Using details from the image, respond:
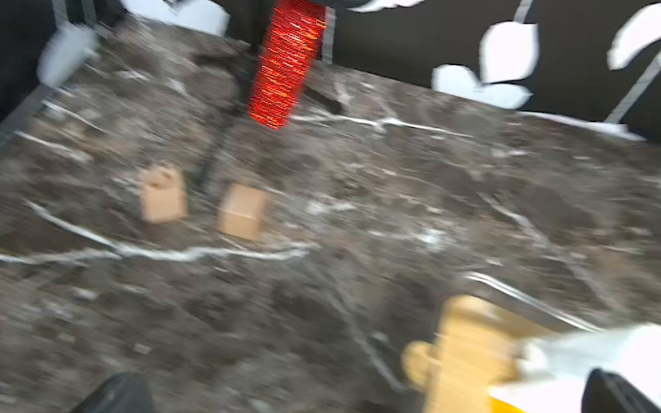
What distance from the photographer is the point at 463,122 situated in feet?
1.821

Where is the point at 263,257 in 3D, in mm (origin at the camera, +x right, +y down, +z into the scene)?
(-55, 38, 388)

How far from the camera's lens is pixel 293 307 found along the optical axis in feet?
1.204

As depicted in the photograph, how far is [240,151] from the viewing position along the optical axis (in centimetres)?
45.7

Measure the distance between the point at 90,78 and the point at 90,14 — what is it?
13.9 centimetres

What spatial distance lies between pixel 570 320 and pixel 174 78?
47.3 centimetres

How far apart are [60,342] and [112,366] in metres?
0.039

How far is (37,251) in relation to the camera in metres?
0.361

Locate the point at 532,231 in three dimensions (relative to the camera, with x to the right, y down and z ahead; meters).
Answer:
(0.215, 0.023, 0.459)

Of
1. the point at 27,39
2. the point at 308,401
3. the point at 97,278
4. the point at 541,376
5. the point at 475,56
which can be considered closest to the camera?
the point at 541,376

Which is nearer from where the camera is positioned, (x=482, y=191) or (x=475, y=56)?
(x=482, y=191)

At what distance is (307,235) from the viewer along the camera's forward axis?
410 mm

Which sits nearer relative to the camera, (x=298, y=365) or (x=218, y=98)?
(x=298, y=365)

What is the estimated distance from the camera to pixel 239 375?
1.083ft

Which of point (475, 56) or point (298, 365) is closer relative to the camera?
point (298, 365)

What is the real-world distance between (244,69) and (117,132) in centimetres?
13.6

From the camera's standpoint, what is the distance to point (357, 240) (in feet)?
1.362

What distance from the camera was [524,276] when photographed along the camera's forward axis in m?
0.422

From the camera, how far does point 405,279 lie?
1.304ft

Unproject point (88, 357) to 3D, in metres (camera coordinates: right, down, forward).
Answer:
(-0.158, 0.091, 0.323)

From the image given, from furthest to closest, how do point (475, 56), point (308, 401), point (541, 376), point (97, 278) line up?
1. point (475, 56)
2. point (97, 278)
3. point (308, 401)
4. point (541, 376)

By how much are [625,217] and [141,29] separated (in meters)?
0.625

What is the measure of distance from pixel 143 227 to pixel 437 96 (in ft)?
1.274
